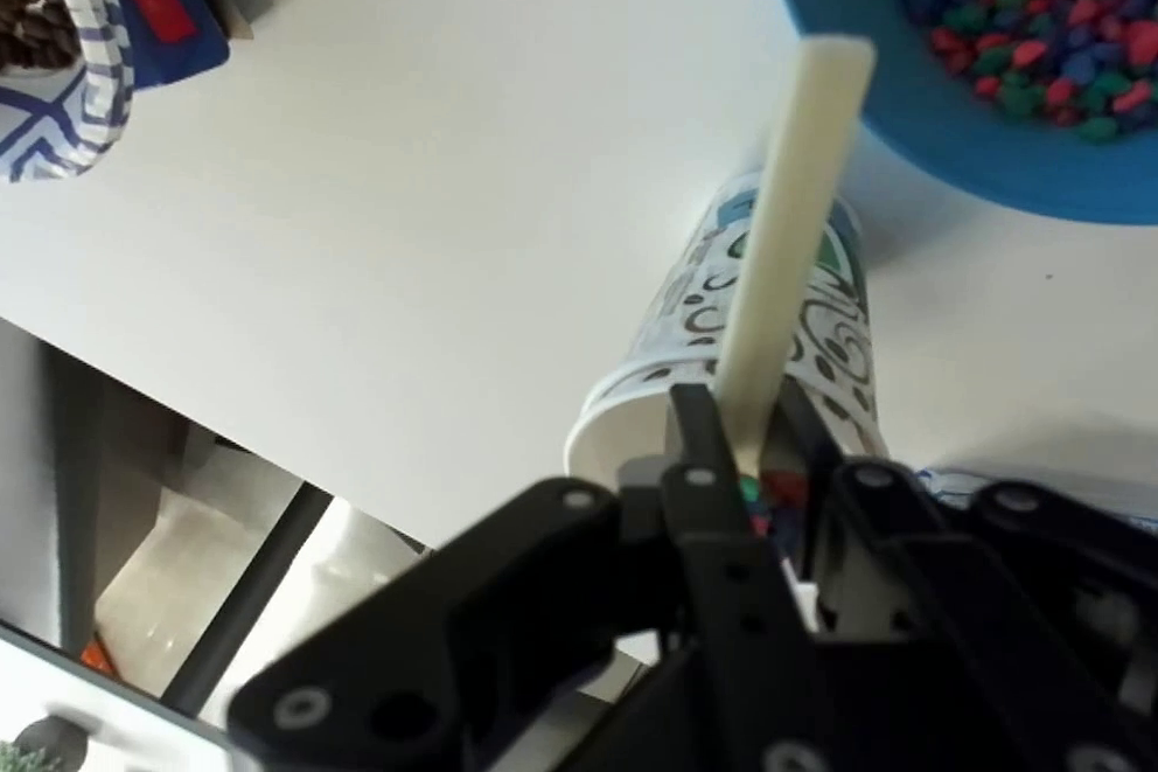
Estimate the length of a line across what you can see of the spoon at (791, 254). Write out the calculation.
Physical size ≈ 1.2 cm
Edges: (746, 242), (816, 262)
Apparent size = √((816 - 746)² + (262 - 242)²) = 73 px
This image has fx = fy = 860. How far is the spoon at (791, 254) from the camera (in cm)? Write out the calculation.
Distance = focal length × physical size / apparent size = 860 × 1.2 / 73 = 14.1 cm
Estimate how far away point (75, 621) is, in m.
1.692
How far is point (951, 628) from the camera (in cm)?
8.8
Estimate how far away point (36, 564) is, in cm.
145.2
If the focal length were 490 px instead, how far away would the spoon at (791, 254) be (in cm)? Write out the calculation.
Distance = focal length × physical size / apparent size = 490 × 1.2 / 73 = 8.1 cm
